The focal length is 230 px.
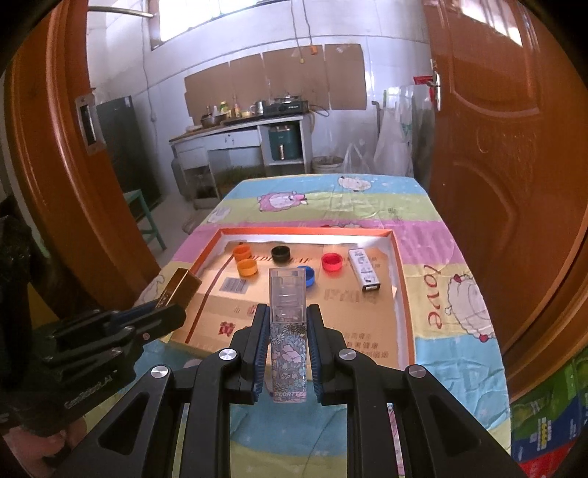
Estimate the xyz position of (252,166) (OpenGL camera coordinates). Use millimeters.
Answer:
(-353, 797, -1999)

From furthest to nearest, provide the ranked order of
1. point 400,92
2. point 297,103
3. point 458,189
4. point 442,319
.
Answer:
point 400,92 → point 297,103 → point 458,189 → point 442,319

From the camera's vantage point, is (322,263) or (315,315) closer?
(315,315)

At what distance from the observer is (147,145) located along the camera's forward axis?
2234mm

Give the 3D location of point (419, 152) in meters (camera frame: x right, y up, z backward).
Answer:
(0.898, 0.694, -1.284)

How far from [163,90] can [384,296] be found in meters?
2.867

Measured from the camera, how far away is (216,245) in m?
0.385

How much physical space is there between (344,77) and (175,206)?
2.163 metres

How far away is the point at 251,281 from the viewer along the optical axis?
0.315 metres

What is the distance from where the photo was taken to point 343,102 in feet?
5.404

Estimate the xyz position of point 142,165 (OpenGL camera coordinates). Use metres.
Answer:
(-1.799, 1.052, -2.204)

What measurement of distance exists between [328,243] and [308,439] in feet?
0.933

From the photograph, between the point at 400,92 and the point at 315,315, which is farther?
the point at 400,92

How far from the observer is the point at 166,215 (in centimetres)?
214.5

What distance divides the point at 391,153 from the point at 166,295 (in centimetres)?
146.7

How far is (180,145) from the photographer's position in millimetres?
1693

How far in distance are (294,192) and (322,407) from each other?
1.579ft

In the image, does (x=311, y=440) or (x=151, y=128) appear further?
(x=151, y=128)

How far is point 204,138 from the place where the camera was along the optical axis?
1.609m

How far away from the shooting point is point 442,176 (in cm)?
77.9

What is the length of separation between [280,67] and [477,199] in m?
1.919

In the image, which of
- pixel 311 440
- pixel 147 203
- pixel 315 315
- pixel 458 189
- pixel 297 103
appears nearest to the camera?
pixel 315 315

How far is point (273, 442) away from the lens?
0.511ft
